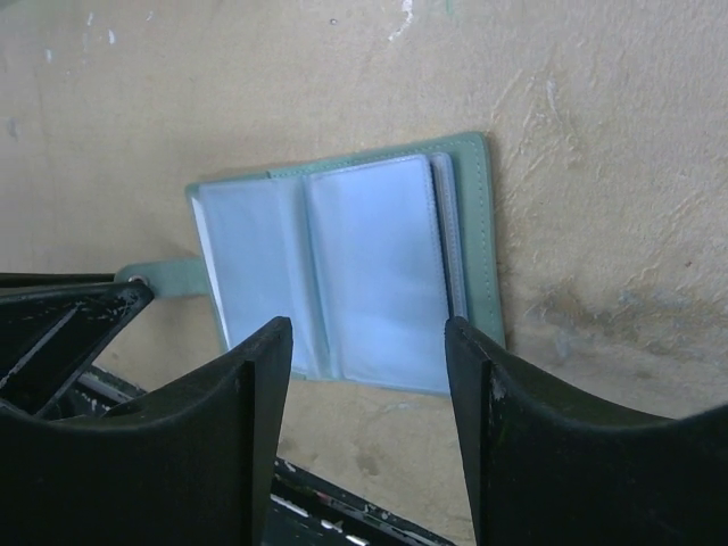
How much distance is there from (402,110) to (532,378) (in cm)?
11.8

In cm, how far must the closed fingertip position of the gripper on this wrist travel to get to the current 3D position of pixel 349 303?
4.4

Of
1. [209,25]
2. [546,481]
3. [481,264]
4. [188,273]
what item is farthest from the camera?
[188,273]

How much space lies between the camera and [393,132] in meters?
0.174

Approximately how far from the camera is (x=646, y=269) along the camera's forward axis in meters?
0.140

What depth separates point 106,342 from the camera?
0.796 feet

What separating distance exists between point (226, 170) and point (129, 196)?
0.092 meters

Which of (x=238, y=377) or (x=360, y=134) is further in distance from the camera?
(x=360, y=134)

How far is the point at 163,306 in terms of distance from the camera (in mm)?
285

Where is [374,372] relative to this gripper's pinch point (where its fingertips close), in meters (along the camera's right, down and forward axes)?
(0.003, 0.025, 0.044)

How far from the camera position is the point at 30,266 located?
37.3 cm

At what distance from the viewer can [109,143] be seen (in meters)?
0.273

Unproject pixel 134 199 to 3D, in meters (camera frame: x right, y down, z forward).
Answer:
(-0.146, -0.049, 0.273)

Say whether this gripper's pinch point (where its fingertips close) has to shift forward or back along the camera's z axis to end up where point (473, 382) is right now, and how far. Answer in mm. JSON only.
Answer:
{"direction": "back", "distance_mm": 40}

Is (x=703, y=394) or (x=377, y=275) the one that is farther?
(x=377, y=275)

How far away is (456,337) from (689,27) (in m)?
0.107

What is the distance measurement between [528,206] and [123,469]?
140mm

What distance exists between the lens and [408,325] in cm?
17.8

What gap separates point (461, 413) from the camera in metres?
0.127

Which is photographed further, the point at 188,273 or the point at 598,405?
the point at 188,273

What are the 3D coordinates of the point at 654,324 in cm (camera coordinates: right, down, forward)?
(9.2, 1.5, 14.3)

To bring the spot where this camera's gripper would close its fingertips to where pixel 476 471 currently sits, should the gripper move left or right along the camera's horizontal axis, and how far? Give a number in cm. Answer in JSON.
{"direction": "right", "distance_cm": 2.7}

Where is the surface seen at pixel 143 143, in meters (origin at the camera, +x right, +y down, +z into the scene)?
(-0.131, -0.078, 0.255)

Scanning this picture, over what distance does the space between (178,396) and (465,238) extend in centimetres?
11.1

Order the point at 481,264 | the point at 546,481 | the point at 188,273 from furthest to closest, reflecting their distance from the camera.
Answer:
1. the point at 188,273
2. the point at 481,264
3. the point at 546,481

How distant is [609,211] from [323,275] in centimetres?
11.4

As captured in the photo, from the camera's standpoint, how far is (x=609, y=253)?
145 millimetres
